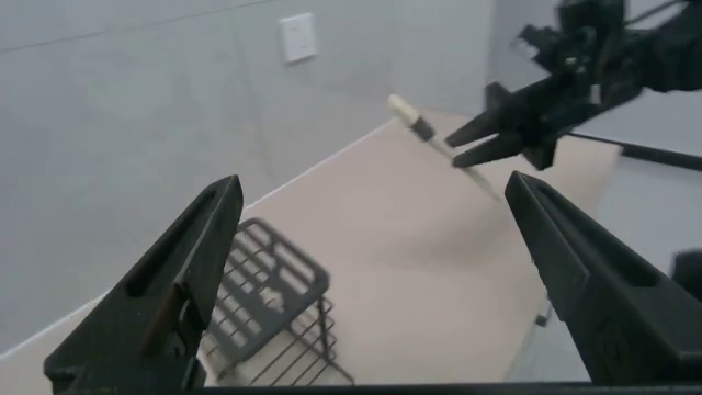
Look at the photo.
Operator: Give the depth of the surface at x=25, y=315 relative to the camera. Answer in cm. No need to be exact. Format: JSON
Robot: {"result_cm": 55}
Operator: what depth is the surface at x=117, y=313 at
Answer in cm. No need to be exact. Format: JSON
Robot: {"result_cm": 7}
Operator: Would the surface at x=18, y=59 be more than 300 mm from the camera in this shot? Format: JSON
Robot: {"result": true}
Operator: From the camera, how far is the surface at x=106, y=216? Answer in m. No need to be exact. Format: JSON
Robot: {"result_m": 0.60}
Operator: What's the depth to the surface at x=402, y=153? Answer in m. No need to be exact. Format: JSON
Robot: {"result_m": 0.97}
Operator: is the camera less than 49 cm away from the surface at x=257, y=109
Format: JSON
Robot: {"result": false}
